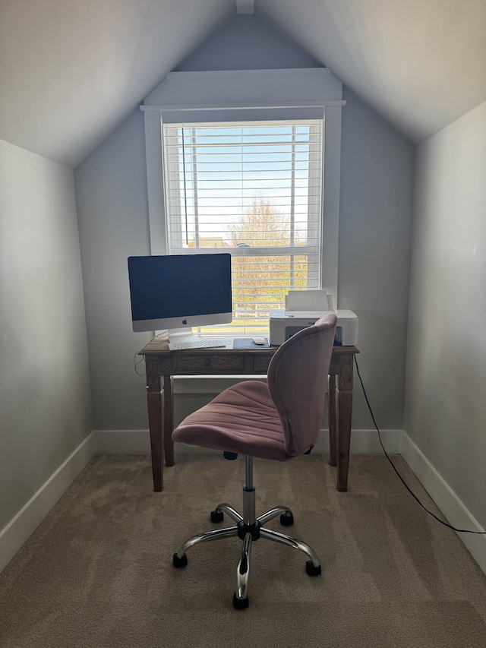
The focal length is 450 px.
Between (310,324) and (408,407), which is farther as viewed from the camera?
(408,407)

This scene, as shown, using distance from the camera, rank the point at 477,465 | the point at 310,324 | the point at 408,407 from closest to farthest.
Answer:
the point at 477,465, the point at 310,324, the point at 408,407

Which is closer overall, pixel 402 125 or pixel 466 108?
pixel 466 108

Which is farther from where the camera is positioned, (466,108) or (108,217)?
(108,217)

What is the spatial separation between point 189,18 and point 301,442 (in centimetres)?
209

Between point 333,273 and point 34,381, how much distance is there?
1.77m

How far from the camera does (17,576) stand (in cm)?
183

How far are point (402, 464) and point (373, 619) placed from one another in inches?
48.5

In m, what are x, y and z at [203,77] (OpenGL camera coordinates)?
(-0.23, 1.42, -2.59)

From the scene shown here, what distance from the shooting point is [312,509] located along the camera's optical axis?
7.41 feet

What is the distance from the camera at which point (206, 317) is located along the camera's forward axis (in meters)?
2.54

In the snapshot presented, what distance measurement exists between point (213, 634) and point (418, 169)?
98.0 inches

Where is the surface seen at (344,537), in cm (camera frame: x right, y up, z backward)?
(46, -97, -204)

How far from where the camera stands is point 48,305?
235cm

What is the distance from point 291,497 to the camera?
2359 mm

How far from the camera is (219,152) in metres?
2.71

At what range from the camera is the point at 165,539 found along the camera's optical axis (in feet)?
6.72

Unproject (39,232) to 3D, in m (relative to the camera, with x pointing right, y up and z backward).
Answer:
(-1.03, 0.46, -2.27)

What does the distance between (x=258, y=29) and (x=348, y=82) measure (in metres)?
0.60

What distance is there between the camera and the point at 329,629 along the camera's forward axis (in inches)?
61.4

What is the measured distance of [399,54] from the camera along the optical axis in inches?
74.3

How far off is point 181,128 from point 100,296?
44.7 inches

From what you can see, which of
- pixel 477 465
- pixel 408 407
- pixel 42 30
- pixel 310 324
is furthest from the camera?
pixel 408 407
